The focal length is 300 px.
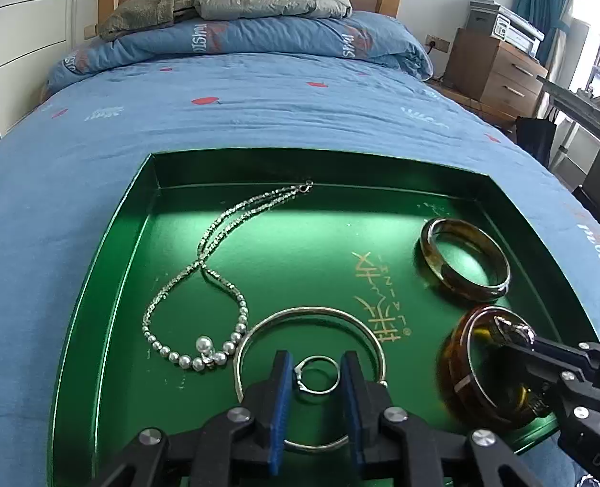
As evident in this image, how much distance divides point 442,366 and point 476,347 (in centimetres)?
2.7

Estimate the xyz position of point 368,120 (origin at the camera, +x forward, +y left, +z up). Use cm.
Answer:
(39.9, -9.7, 18.4)

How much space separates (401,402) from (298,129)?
304mm

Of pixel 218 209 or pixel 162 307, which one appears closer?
pixel 162 307

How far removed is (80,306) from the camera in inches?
4.00

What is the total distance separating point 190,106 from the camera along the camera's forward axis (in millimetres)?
379

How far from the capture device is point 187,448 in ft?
0.200

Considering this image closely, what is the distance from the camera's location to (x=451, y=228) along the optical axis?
0.206 meters

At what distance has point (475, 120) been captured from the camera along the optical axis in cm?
63.3

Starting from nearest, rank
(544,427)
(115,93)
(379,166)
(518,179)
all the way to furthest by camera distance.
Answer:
1. (544,427)
2. (379,166)
3. (518,179)
4. (115,93)

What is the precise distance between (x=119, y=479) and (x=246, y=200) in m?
0.189

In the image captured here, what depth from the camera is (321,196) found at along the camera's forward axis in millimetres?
222

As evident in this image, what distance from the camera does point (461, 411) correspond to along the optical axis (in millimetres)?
111

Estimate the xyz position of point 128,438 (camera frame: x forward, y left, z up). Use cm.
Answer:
(9.0, 7.7, -8.1)

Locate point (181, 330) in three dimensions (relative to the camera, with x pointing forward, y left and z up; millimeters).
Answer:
(133, 59, -41)

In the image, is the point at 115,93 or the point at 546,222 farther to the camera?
the point at 115,93

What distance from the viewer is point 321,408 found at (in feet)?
0.365

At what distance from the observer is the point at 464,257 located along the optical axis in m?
0.195

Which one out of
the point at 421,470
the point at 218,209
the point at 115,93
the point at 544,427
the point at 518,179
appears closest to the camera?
the point at 421,470

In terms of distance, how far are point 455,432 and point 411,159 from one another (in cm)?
20.1

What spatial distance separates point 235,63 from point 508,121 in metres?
1.588

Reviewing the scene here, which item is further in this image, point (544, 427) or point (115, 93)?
point (115, 93)

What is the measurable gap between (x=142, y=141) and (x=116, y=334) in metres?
0.246
